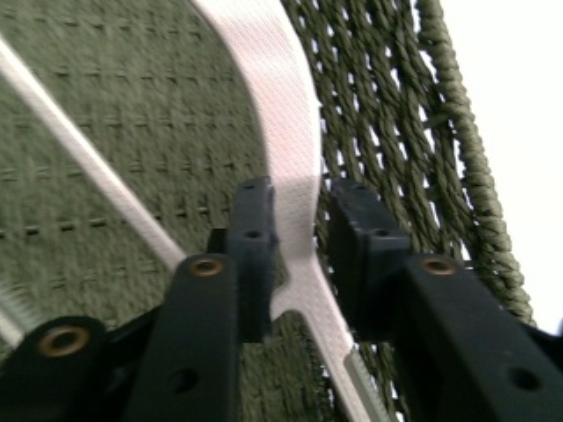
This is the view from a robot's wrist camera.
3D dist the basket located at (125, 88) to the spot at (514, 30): 384 mm
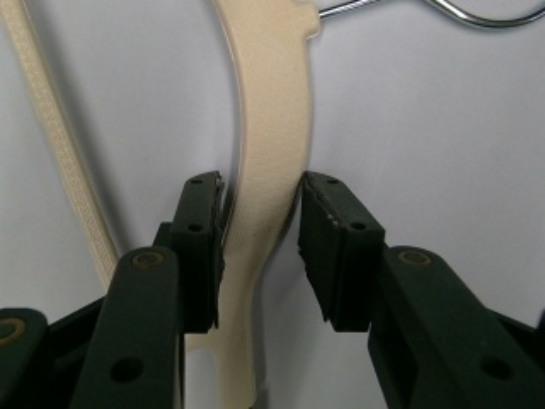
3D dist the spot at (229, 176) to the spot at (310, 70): 35 mm
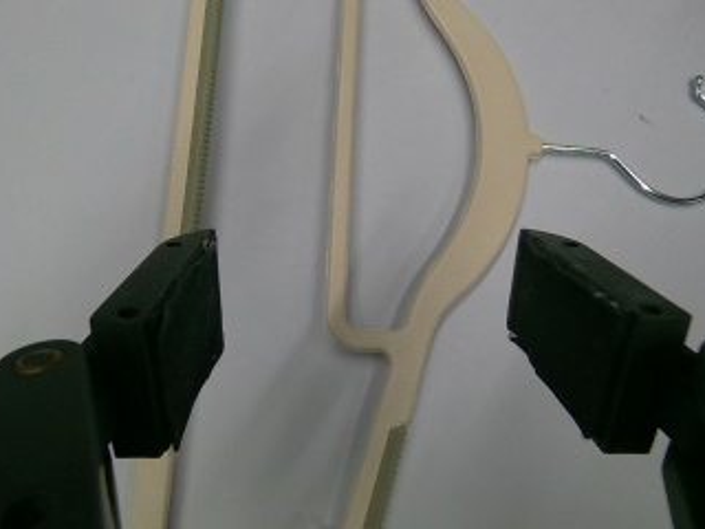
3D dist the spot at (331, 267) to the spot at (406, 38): 96 mm
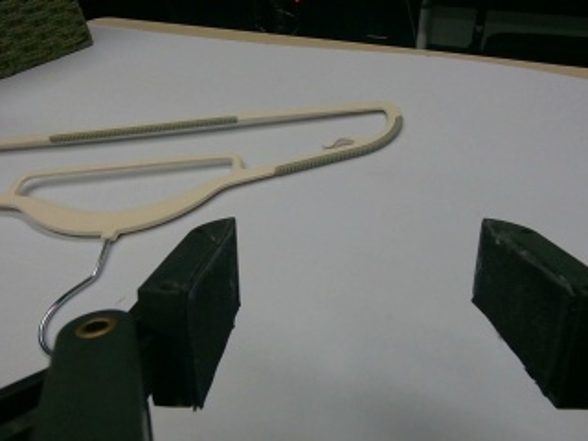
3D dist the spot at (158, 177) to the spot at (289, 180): 94 mm
